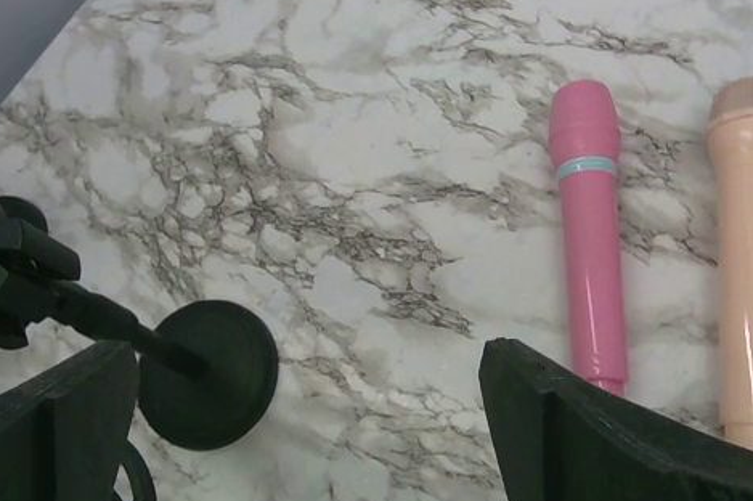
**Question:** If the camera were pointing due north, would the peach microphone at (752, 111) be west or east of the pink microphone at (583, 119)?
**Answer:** east

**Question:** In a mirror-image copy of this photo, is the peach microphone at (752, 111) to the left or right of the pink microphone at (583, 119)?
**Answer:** left

